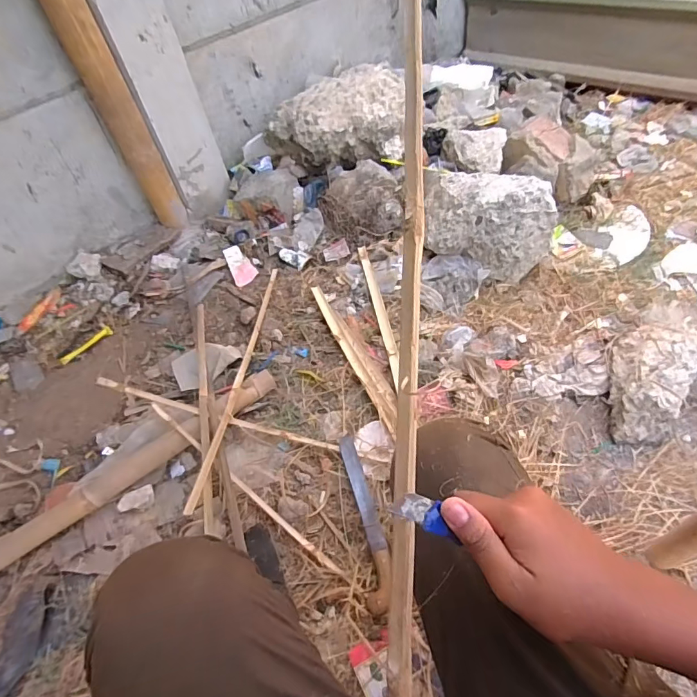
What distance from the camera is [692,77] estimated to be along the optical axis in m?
1.443

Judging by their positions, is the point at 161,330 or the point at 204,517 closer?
the point at 204,517

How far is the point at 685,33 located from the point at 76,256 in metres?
1.994

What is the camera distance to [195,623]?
29.5cm

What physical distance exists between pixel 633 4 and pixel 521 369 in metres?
1.387

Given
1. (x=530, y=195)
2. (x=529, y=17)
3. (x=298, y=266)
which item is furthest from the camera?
(x=529, y=17)

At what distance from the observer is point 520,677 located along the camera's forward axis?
330 mm

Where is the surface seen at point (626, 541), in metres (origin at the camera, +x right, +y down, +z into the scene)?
(0.473, 0.329, 0.723)

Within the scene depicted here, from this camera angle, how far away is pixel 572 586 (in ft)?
0.881

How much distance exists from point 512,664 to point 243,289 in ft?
3.544

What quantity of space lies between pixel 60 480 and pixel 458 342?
915mm

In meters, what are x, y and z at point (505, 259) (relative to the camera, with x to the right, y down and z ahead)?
(0.392, -0.221, 1.099)

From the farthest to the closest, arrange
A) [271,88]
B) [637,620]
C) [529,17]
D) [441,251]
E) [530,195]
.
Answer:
[529,17], [271,88], [441,251], [530,195], [637,620]

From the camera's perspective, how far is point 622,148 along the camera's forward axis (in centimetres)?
141.6

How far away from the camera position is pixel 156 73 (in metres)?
1.199

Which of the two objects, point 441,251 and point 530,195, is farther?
point 441,251

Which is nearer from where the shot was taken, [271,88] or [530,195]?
[530,195]

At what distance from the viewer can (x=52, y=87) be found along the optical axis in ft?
3.677

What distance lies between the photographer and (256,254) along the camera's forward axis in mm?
1338

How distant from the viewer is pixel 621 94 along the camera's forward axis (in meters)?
1.522

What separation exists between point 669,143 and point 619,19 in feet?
1.618

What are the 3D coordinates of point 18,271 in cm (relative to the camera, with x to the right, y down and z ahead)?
(-86.6, -20.2, 123.9)

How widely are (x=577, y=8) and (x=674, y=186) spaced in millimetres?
803
